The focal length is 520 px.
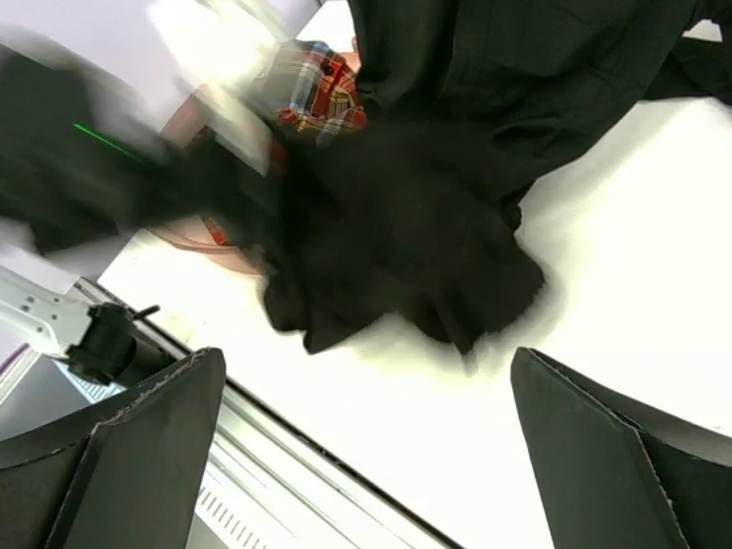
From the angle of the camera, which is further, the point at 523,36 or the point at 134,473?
the point at 523,36

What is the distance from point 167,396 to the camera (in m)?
0.111

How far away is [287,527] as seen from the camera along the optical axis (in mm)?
510

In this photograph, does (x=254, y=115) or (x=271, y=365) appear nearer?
(x=254, y=115)

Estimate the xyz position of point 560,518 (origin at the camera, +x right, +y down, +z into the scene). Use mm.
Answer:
(44, 55, 112)

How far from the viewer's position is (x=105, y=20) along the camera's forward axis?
79.5 centimetres

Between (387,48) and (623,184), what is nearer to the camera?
(387,48)

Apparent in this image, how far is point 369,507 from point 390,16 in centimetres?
44.2

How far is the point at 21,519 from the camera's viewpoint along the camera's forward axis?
0.213 ft

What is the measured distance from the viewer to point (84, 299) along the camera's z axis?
85.0 cm

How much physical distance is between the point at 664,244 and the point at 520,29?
0.253 m

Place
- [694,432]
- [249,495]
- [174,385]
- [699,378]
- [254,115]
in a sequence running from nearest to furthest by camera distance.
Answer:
[694,432] < [174,385] < [254,115] < [699,378] < [249,495]

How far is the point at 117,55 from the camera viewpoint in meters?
0.823

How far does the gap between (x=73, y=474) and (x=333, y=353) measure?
524mm

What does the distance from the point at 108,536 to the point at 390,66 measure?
433 millimetres

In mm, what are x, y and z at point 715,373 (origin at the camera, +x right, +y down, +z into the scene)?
(299, 84, 431)

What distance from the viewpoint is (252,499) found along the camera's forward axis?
21.34 inches

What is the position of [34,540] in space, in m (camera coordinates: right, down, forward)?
(-0.044, 0.035, 0.067)

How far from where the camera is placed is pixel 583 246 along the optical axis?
542mm

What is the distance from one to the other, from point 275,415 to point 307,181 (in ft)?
1.164

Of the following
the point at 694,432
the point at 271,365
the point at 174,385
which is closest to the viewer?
the point at 694,432

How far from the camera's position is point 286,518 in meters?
0.516

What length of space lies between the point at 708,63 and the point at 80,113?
57.0 cm
